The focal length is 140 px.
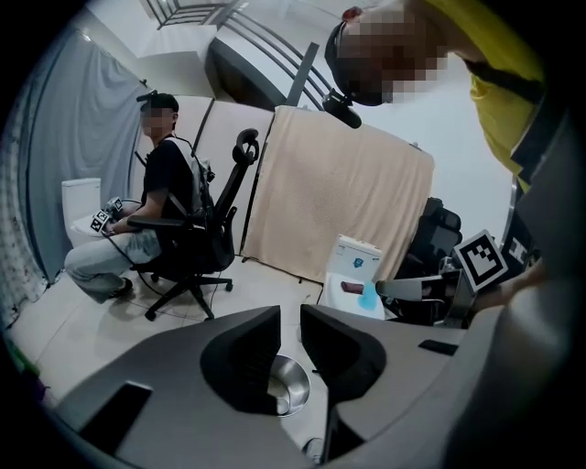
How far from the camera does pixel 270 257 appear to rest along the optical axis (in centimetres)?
152.5

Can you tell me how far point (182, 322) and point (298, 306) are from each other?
0.87 metres

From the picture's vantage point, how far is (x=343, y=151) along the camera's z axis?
46.53 inches

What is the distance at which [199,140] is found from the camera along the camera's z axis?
116.3cm

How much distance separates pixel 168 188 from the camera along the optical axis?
488mm

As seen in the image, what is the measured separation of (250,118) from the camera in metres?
1.24

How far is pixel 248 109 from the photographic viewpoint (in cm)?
121.0

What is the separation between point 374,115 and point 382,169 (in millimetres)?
1148

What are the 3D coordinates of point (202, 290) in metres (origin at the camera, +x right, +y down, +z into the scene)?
(-0.708, 0.441, 0.921)

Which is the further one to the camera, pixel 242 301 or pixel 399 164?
pixel 399 164

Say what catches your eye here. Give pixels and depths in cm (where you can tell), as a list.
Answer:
- bin (290, 387)
- office chair (182, 238): 60.2 cm

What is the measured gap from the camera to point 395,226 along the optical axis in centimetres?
122.2

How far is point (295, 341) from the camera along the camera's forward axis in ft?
2.57

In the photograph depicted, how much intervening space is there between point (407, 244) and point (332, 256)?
0.99 meters

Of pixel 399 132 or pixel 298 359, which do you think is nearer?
pixel 298 359

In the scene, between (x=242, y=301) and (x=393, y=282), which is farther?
(x=242, y=301)

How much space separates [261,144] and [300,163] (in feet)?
1.72

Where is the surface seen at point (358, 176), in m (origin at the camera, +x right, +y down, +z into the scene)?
(0.626, -0.563, 1.209)
